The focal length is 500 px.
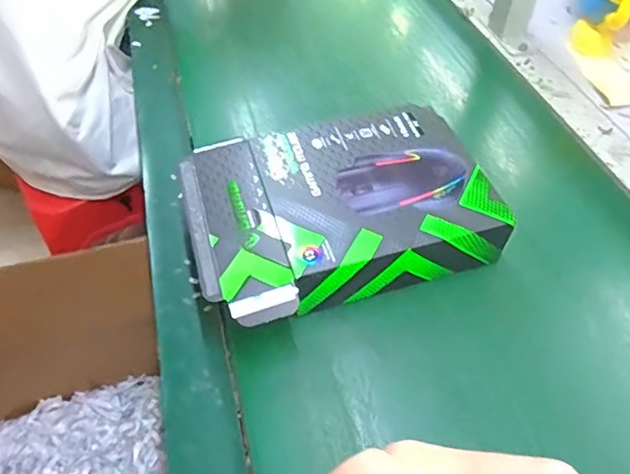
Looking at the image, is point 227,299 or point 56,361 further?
point 56,361

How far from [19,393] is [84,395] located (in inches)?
5.29

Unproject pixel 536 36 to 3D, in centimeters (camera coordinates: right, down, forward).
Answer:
(28.6, -25.9, 65.3)

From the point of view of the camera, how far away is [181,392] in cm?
36.3

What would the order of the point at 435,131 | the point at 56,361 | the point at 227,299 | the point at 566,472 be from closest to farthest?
1. the point at 566,472
2. the point at 227,299
3. the point at 435,131
4. the point at 56,361

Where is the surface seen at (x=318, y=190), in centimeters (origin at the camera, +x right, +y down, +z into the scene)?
(0.3, -3.8, 41.5)

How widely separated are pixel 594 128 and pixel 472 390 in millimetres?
341

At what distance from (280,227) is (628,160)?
1.218 feet

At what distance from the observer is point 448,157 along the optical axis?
436mm

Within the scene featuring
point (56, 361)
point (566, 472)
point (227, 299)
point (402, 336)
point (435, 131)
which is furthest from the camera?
point (56, 361)

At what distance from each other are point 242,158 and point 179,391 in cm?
19.8

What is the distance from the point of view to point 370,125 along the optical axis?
461mm

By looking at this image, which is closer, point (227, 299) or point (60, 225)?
point (227, 299)

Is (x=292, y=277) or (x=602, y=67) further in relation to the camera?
(x=602, y=67)

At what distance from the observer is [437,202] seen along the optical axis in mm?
405

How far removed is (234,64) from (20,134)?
1.121 feet

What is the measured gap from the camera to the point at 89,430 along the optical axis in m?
0.93

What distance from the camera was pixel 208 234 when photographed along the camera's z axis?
0.39m

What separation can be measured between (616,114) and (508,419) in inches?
15.14

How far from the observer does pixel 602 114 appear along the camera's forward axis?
56.0 centimetres

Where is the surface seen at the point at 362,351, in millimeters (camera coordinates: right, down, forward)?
(36, 88, 390)

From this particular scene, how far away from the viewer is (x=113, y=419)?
3.096ft

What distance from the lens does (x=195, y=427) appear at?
1.154 feet
